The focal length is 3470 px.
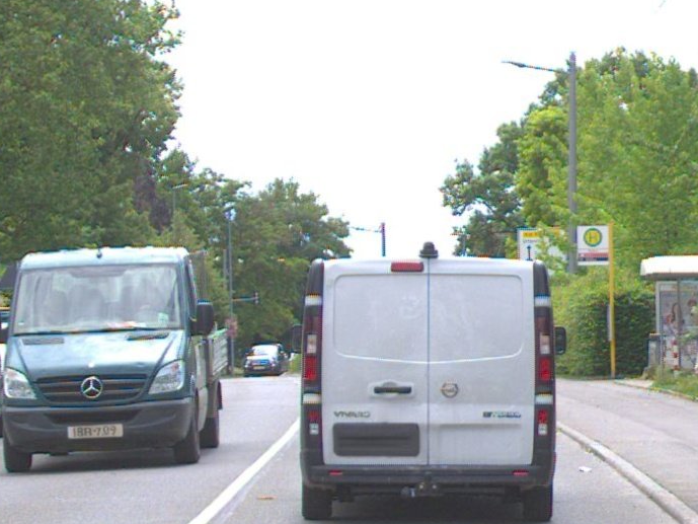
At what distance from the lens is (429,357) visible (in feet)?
79.4

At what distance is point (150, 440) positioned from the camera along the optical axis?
117ft

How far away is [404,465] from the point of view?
951 inches

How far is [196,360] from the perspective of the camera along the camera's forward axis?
1406 inches

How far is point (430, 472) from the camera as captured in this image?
2415 cm

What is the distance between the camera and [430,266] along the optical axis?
24.3 m

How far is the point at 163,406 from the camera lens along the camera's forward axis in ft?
117

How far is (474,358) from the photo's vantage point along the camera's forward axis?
24163 mm

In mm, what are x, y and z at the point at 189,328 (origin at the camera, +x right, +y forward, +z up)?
(-1656, 36261, -691)

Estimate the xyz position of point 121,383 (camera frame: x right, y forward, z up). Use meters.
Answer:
(-2.32, 35.61, -1.24)

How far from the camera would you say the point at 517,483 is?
24039 millimetres
